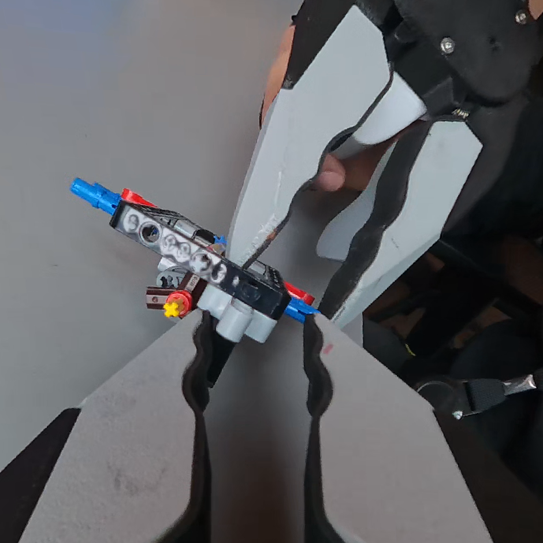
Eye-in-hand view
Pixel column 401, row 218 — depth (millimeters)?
~173 mm
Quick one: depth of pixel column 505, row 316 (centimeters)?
~51.9 cm
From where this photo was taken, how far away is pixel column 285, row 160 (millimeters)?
~159 mm
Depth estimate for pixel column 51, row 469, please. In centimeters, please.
~7.4 cm
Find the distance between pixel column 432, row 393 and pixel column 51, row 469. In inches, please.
~9.4 in
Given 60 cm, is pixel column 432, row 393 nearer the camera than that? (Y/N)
Y
